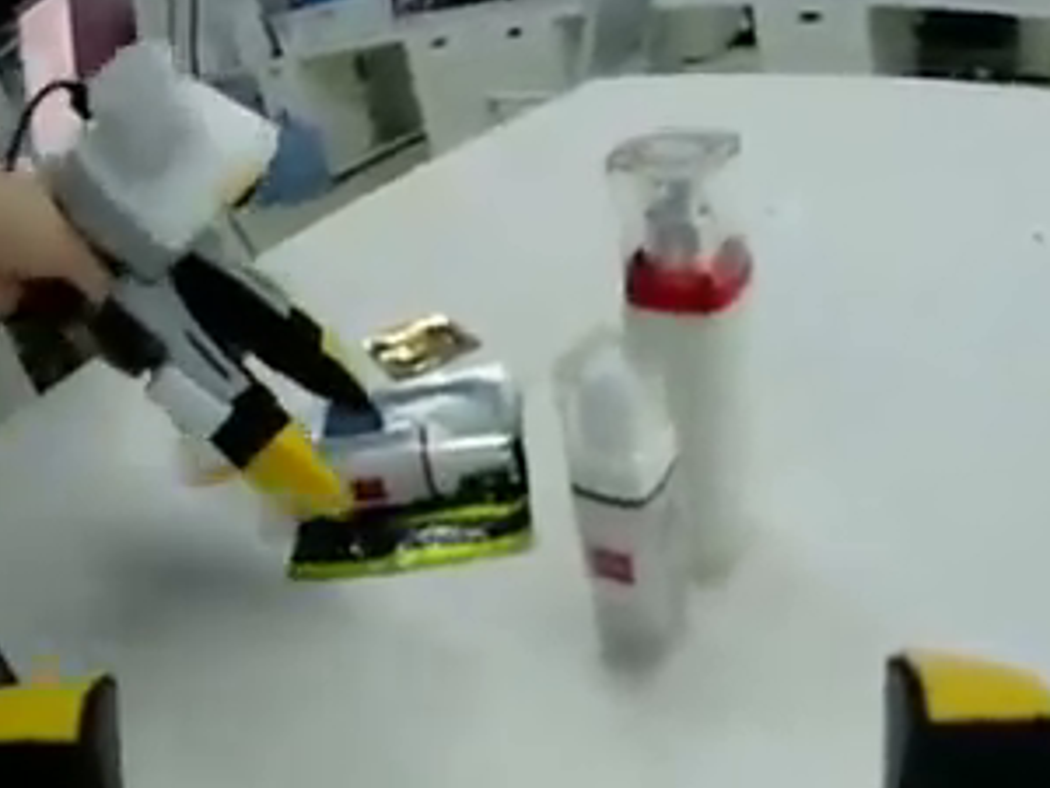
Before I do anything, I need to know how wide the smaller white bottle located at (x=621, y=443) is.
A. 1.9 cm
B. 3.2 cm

B

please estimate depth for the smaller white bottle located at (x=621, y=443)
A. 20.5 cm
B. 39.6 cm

A

